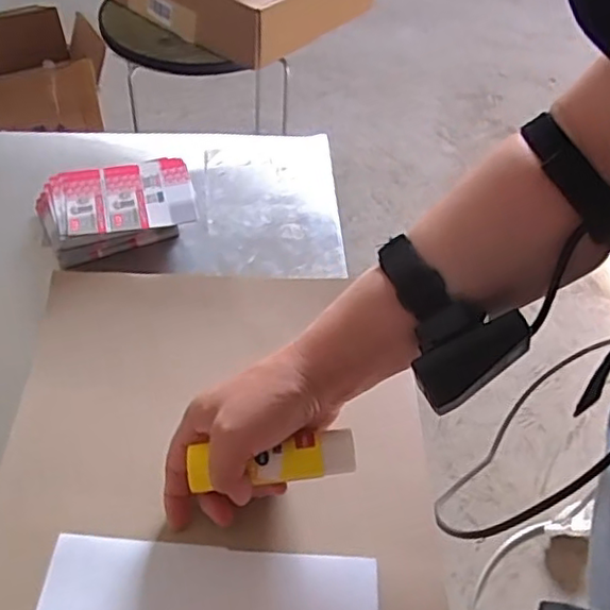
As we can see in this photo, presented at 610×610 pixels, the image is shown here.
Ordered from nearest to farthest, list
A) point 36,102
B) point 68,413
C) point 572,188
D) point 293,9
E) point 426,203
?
point 572,188 → point 68,413 → point 293,9 → point 36,102 → point 426,203

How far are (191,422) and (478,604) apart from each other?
617mm

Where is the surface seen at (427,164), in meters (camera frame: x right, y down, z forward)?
(0.267, -0.310, 1.431)

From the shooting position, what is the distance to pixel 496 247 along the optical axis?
1.276ft

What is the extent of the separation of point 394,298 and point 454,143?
1.179 m

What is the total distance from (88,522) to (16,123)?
69.1cm

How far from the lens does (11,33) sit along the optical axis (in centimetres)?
99.1

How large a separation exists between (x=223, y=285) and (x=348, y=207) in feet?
2.596

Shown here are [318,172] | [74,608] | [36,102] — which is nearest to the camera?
[74,608]

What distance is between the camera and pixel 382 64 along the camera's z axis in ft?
5.625

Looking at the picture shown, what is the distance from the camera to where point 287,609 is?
16.96 inches

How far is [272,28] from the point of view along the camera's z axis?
82.9cm

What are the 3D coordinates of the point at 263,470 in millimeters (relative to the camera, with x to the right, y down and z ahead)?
(-26, 100, 418)

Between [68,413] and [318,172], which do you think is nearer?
[68,413]

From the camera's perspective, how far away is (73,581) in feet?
1.398

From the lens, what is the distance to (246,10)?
2.596 feet

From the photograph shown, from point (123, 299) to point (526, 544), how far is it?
66.1cm

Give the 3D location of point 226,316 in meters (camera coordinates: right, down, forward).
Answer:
(-0.065, 0.007, 0.565)

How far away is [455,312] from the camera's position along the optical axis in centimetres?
38.5

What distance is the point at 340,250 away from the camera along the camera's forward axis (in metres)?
0.629

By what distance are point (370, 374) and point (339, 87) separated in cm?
131.1

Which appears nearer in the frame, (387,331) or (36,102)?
(387,331)
